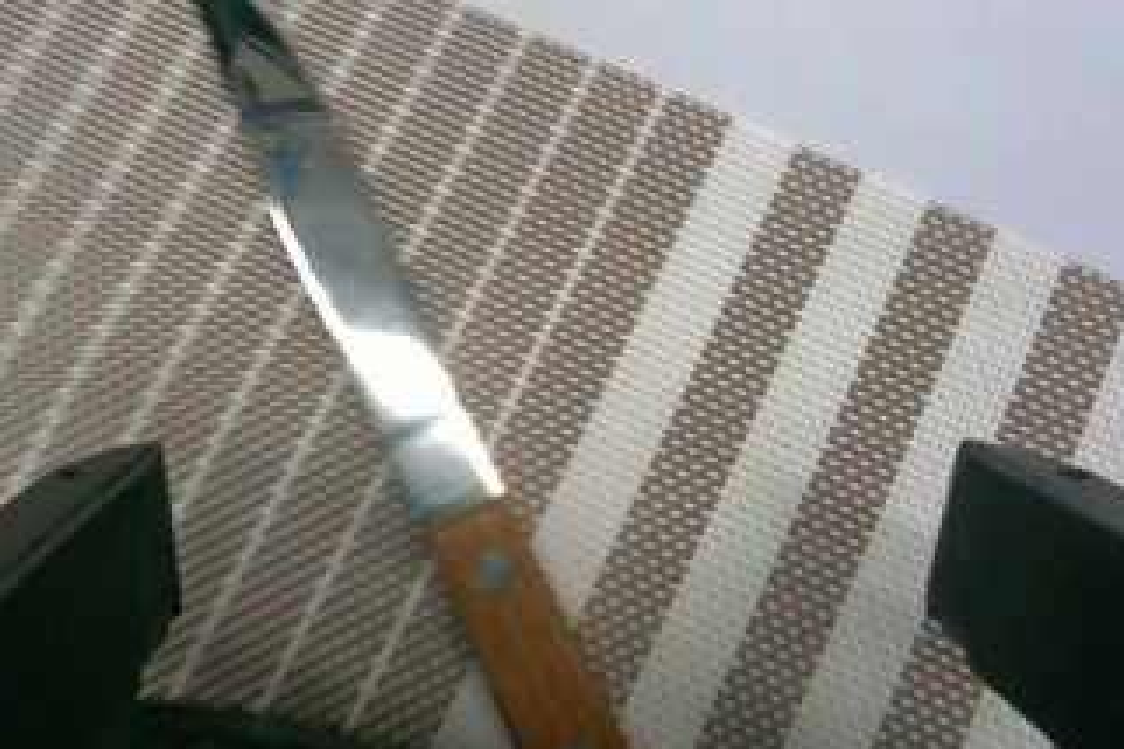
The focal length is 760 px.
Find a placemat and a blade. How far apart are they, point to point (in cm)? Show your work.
Placemat: at (740, 330), depth ≈ 11.8 cm
Blade: at (316, 197), depth ≈ 12.4 cm
Difference across the image ≈ 7.1 cm
Depth difference = 12.4 − 11.8 = 0.6 cm
Total distance = √(difference across the image² + depth difference²) = √(7.1² + 0.6²) = 7.1 cm
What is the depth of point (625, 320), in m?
0.119
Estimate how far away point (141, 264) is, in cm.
12.3
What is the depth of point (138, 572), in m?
0.079
